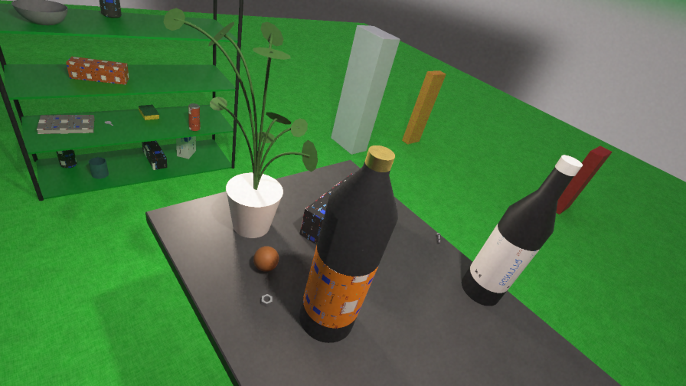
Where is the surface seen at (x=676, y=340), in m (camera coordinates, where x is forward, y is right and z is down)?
(1.784, 1.661, 0.734)

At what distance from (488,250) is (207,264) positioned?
0.484m

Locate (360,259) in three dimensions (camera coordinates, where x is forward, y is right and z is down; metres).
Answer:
(0.430, 0.022, 0.080)

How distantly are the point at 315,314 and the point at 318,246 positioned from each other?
0.112m

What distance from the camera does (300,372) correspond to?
495 mm

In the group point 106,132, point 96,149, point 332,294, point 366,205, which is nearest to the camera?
point 366,205

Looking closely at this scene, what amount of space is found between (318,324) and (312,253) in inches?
6.91

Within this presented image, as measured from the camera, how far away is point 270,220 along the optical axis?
663mm

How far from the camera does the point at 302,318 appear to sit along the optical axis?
54.7 centimetres

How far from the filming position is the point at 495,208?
7.812ft

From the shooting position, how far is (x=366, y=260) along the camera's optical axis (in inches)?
17.07

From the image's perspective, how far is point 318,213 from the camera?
666 millimetres

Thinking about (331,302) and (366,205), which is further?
(331,302)

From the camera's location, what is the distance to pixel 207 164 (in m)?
2.047

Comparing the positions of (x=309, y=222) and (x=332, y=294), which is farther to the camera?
(x=309, y=222)

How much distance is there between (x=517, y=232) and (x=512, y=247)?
3.0cm

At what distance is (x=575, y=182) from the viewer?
2375 mm
